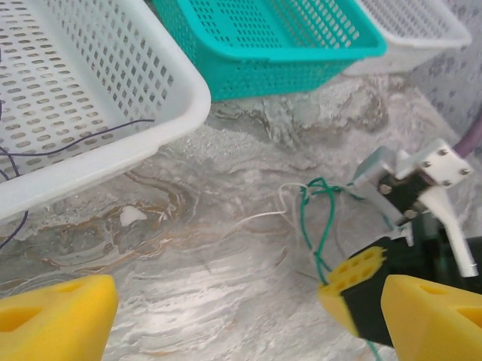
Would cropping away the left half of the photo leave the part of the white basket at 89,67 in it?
no

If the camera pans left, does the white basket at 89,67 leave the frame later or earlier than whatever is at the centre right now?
later

